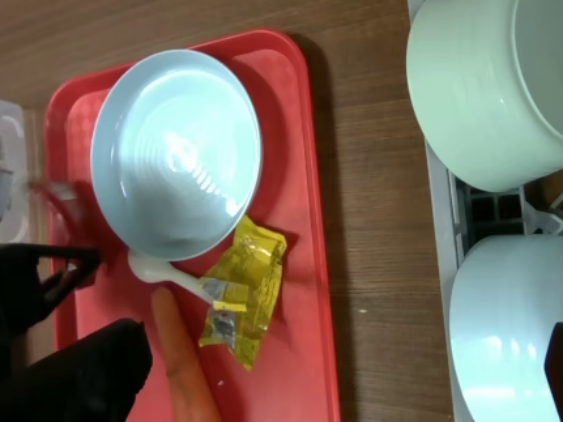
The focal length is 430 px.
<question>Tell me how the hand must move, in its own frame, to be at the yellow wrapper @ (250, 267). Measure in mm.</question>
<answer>You'd move 76 mm left, 130 mm down and 211 mm forward.</answer>
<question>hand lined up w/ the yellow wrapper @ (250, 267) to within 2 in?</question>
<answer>nope</answer>
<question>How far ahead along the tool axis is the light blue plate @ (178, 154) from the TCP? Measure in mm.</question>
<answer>291 mm from the fingertips.</answer>
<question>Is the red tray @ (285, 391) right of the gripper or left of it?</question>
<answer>The answer is left.</answer>
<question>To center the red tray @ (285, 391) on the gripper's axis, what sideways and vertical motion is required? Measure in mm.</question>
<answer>To center the red tray @ (285, 391) on the tool axis, the gripper moves 49 mm left and 227 mm down.</answer>
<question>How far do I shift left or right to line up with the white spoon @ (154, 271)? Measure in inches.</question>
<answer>It's 6.8 in left.</answer>
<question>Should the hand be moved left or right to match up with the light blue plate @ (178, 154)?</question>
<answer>Left, I think.</answer>
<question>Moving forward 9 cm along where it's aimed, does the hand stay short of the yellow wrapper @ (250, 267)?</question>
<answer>yep</answer>
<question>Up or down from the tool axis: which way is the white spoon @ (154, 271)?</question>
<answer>In gripper coordinates, pointing straight at the white spoon @ (154, 271) requires the gripper to move down.</answer>
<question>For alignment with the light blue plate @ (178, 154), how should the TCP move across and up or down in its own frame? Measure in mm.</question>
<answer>It's 153 mm left and 64 mm down.</answer>
